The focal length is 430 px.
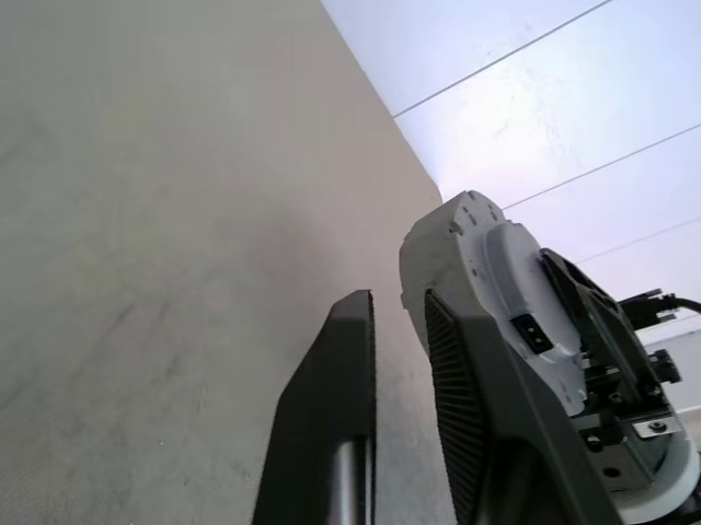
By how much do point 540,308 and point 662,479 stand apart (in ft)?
0.303

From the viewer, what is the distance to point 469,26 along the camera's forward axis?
63.3 cm

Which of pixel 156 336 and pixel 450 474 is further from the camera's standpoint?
pixel 156 336

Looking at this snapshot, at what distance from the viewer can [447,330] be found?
79 mm

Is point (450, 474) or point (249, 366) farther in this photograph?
point (249, 366)

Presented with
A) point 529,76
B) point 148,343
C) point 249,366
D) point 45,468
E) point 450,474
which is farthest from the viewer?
point 529,76

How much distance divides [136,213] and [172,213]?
0.057 ft

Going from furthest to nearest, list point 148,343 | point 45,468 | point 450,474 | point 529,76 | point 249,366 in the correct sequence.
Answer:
point 529,76, point 249,366, point 148,343, point 45,468, point 450,474

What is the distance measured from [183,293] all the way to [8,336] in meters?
0.060

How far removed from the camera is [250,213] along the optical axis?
21.8cm

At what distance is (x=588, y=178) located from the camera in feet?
2.829

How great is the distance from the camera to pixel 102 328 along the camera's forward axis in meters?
0.124

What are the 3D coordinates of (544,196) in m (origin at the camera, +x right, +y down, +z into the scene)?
(0.415, -0.148, 0.920)

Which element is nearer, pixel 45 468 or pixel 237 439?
pixel 45 468

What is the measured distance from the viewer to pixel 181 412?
0.449 feet

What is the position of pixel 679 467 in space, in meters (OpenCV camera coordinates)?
(0.131, 0.081, 0.169)

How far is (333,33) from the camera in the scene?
0.569 m

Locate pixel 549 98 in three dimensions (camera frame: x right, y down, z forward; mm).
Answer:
(340, -287, 734)

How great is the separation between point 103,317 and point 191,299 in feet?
0.120

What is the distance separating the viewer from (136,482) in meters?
0.118

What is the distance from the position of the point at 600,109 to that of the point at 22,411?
894 millimetres

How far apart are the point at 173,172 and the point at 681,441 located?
0.240 m

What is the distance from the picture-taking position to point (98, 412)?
114mm
